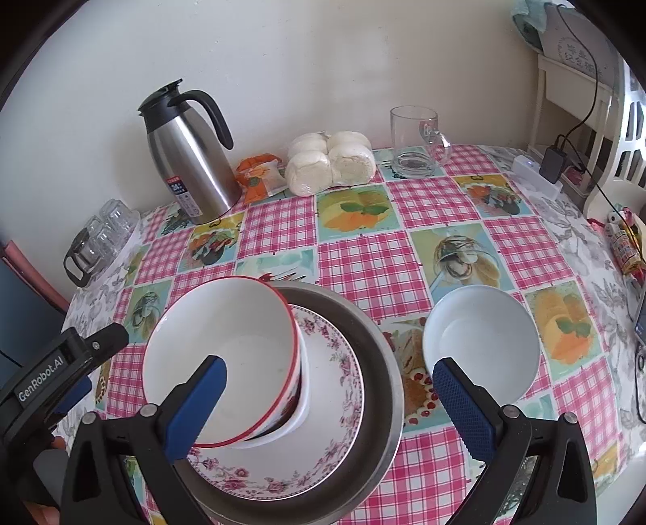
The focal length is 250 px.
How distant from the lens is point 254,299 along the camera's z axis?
0.16 metres

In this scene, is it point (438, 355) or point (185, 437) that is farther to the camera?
point (438, 355)

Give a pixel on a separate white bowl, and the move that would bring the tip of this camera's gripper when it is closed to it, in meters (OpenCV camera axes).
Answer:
[482,343], offset (0.146, 0.020, 0.070)

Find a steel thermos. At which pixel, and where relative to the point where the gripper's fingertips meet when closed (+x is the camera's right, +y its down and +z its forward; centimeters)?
(190, 157), offset (-23.2, -25.2, 20.2)

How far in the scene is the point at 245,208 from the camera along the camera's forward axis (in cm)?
42.7

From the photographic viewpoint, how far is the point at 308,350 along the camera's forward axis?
0.739ft

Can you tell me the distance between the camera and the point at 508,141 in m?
0.44

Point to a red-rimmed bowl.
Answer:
(226, 355)

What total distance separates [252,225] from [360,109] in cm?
33.8

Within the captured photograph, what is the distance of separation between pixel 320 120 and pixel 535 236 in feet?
1.52

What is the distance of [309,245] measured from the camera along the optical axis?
0.34 meters

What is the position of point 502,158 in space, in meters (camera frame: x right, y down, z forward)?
(0.381, -0.275, 0.389)

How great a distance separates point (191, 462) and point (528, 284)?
0.41 m

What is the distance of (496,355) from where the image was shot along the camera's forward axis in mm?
187

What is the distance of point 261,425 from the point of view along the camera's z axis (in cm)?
10.4

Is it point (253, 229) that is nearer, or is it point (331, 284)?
point (331, 284)

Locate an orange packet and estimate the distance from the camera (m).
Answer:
(258, 178), 0.399 m

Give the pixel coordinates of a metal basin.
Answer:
(379, 363)

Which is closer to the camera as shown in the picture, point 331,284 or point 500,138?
point 331,284

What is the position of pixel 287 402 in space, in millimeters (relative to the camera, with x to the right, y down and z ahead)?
(-22, 63, 122)

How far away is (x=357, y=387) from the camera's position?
17.6 centimetres

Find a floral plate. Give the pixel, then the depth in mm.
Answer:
(335, 408), 186 mm

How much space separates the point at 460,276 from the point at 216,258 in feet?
1.15
